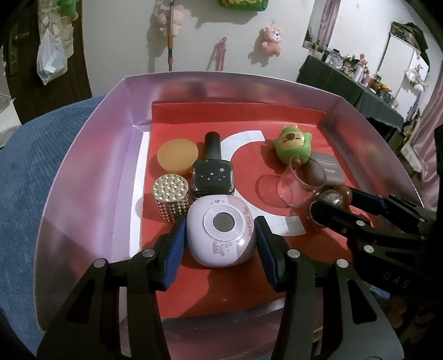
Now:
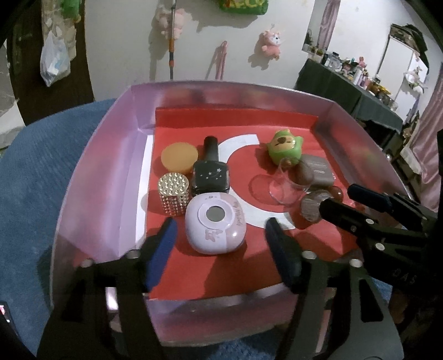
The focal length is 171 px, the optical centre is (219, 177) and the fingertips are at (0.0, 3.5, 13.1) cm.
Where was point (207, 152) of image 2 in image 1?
[209, 149]
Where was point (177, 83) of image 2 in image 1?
[175, 74]
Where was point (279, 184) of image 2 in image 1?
[288, 185]
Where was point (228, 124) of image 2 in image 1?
[231, 119]
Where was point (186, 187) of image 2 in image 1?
[185, 191]
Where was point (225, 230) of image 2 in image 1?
[235, 241]
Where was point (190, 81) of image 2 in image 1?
[189, 73]
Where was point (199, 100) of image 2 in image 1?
[199, 94]
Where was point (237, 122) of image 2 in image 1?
[241, 117]
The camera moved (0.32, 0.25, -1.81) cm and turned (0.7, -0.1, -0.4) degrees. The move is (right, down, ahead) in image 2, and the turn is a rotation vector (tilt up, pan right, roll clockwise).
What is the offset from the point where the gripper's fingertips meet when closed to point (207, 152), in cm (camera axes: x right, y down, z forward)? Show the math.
In image 1: (209, 149)
Lens distortion: small
Without the rotation = (209, 149) rotated by (-0.7, 0.1, 0.4) degrees = (210, 151)
Disparity in x = 210 - 207 = 3 px, too small to triangulate
Estimated depth ≈ 17.5 cm
Right of the camera = (x - centre x) × depth / focal length = (207 - 219) × 17.5 / 171 = -1.2 cm
Down from the camera = (y - centre y) × depth / focal length = (152 - 177) × 17.5 / 171 = -2.6 cm
From the fingertips = (right, down, depth) - fingertips = (-1.2, -2.6, 17.5) - (0.0, 3.5, 13.1) = (-1.2, -6.1, 4.4) cm
Between the fingers? no
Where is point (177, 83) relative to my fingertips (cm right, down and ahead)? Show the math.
In image 1: (175, 74)
Lens distortion: too large to triangulate
Estimated depth ≈ 17.8 cm
Right of the camera ≈ -5.0 cm
Down from the camera ≈ -11.2 cm
From the fingertips = (right, down, depth) - fingertips = (-5.0, -11.2, 17.8) - (0.0, 3.5, 13.1) = (-5.0, -14.7, 4.7) cm
Between the fingers? no
